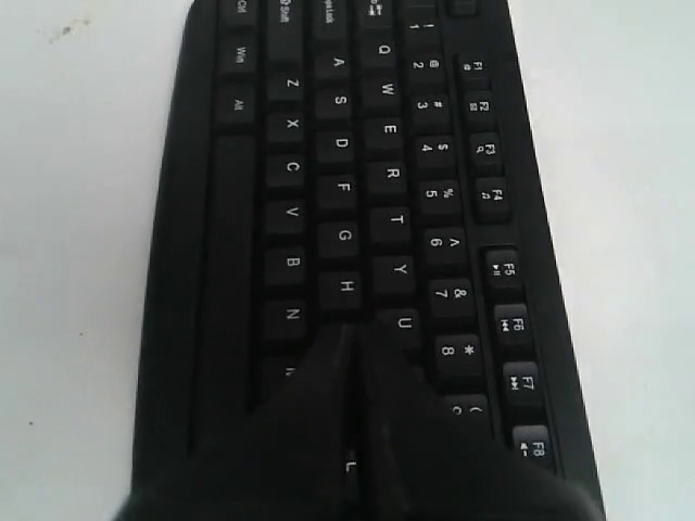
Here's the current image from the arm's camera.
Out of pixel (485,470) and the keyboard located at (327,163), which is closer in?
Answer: Pixel (485,470).
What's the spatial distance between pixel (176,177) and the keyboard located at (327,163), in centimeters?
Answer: Approximately 5.9 cm.
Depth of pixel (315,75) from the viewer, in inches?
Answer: Approximately 8.6 in.
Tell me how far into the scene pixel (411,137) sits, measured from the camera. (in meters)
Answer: Approximately 0.209 m.
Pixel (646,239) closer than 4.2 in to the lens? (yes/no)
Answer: No.
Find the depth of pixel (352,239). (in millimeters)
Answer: Approximately 192 mm.
